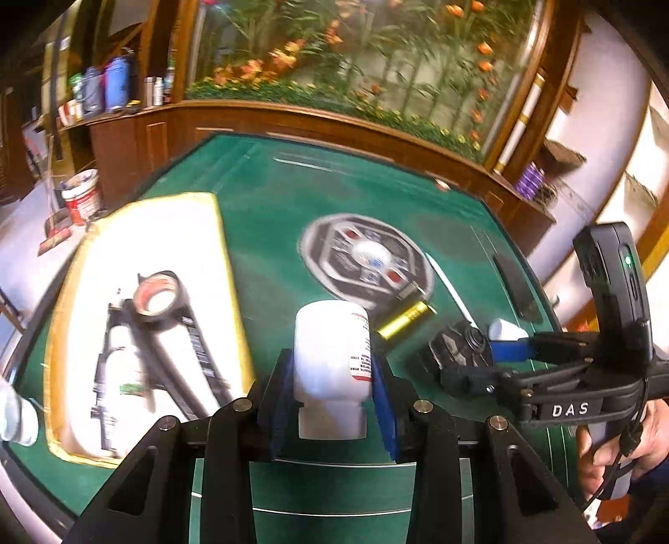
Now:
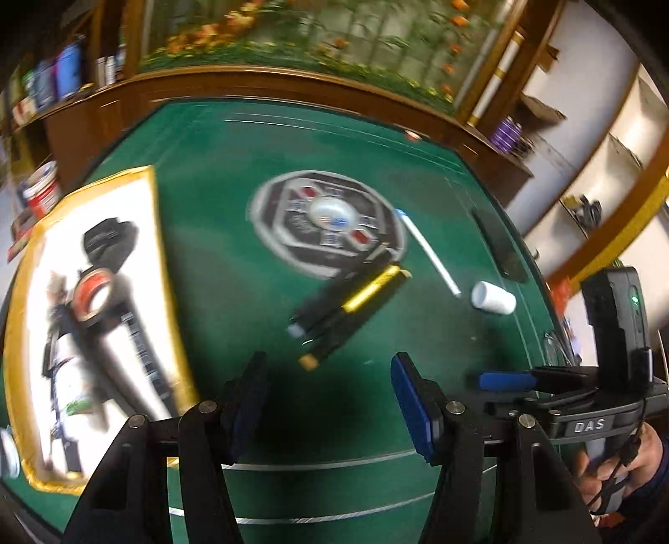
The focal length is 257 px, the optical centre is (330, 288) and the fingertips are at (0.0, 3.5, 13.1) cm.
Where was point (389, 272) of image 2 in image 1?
[418, 308]
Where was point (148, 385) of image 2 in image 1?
[202, 380]
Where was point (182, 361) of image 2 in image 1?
[247, 358]
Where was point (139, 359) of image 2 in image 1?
[196, 358]
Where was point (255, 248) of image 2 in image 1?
[304, 278]
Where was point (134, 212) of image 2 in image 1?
[198, 230]
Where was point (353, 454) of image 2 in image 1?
[378, 458]
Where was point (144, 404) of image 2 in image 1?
[195, 396]
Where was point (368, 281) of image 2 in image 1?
[399, 314]
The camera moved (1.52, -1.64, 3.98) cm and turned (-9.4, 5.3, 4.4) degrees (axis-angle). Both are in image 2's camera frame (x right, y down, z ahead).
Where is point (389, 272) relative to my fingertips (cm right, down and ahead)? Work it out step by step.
In image 1: (418, 308)
Lens distortion: small
Corrected for the turn = (418, 308) rotated by (9.4, -5.3, -4.4) degrees = (392, 260)
Shift in y = 260 - 272 = -12 px
Pixels from centre = 260 - 288 = -28 px
Depth = (focal length * move down - pixels from centre * move ahead) / shift = (257 * (-1.64) - (-28) * 3.98) / (-12) = (-421.48 - (-111.44)) / (-12) = -310.04 / (-12) = 25.8 cm
Right of the camera ≈ 6.1 cm
Down from the camera ≈ -1.6 cm
Offset = (right, down, depth) - fingertips = (6.1, -1.6, 25.8) - (0.0, 3.5, 13.1) = (6.1, -5.1, 12.7) cm
Between the fingers? no
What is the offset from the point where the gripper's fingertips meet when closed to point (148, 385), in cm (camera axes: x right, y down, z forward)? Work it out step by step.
In image 1: (202, 380)
Lens distortion: too large to triangulate
Depth by eye ≈ 14.5 cm
Right of the camera ≈ -13.5 cm
Down from the camera ≈ 7.2 cm
Offset = (right, down, depth) - fingertips = (-13.5, 7.2, 14.5) - (0.0, 3.5, 13.1) = (-13.5, 3.7, 1.4) cm
Between the fingers? no
